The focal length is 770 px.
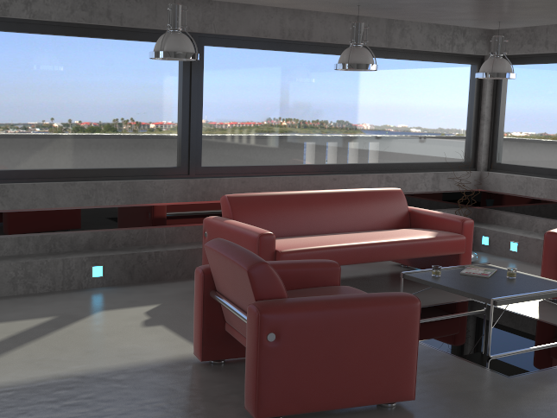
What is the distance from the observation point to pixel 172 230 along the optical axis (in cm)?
785

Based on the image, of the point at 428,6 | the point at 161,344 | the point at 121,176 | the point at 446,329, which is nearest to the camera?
the point at 161,344

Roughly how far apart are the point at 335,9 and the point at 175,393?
159 inches

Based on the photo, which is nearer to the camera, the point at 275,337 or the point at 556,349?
the point at 275,337

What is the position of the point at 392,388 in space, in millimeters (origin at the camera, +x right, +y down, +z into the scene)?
(659, 1040, 4495)

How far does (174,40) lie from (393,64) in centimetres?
423

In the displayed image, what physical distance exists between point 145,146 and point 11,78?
1.48m

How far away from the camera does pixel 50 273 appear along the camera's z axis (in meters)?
6.87

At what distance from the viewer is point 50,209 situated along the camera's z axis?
7119 mm

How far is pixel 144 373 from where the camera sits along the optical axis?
4.92 meters

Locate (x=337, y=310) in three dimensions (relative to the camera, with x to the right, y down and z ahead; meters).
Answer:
(0.32, 0.56, 4.28)

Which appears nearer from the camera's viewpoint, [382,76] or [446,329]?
[446,329]

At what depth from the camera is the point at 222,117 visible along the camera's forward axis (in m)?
8.17

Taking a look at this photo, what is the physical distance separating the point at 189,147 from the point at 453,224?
2825mm

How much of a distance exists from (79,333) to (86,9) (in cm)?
313

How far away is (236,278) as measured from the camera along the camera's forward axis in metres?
4.51

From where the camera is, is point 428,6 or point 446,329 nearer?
point 446,329

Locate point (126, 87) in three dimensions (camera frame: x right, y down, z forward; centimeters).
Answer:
(-151, -121, 753)

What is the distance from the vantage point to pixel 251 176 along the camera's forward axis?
8.39 metres

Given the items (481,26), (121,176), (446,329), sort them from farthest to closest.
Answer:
(481,26), (121,176), (446,329)

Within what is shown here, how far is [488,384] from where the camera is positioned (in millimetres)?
5033

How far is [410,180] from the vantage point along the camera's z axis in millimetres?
9576

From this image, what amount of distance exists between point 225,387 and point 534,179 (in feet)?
20.0
